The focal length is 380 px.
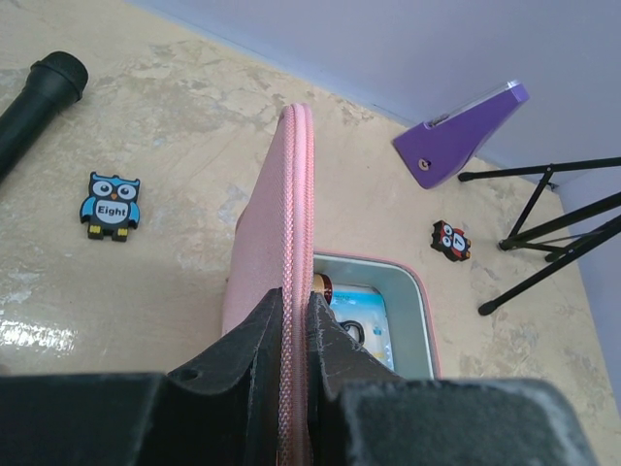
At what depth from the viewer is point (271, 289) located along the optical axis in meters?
0.14

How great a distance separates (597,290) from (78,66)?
0.97 meters

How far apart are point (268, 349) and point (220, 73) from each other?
21.29 inches

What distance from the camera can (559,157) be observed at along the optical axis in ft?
2.71

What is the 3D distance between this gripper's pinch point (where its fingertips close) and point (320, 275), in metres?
0.29

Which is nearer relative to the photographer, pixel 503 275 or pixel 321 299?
pixel 321 299

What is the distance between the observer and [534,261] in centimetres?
73.7

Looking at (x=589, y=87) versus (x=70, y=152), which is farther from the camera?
(x=589, y=87)

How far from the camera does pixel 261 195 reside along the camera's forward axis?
17.8cm

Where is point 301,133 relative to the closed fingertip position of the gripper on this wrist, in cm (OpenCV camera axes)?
(0.2, -6.7, 1.0)

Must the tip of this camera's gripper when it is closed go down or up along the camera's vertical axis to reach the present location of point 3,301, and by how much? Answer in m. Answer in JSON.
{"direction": "down", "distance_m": 0.034}

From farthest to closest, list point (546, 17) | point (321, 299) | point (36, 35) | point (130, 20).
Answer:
point (546, 17) > point (130, 20) > point (36, 35) > point (321, 299)

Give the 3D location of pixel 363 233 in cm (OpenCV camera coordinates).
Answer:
(6.9, -0.4, 55.8)

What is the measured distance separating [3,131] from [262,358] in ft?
1.36

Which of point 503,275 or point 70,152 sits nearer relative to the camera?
point 70,152

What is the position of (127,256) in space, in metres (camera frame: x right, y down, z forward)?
(-0.198, 0.022, 0.394)

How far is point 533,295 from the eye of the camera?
69.4cm

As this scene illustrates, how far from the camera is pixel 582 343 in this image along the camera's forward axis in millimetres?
713

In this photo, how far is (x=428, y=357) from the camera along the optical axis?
0.43 meters

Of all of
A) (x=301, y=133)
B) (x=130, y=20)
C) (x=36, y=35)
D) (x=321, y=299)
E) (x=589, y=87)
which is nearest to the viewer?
(x=321, y=299)

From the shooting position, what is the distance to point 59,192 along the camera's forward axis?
1.267 ft

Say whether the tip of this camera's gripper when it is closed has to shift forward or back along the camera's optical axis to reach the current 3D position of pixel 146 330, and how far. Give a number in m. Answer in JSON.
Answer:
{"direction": "forward", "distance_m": 0.228}

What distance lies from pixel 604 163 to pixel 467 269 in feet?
0.81

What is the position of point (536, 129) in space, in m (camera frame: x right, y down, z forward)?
(0.443, -0.215, 0.756)

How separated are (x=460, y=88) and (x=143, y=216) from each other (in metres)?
0.57

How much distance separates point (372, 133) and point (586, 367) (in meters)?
0.58

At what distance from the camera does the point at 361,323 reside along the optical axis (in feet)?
1.56
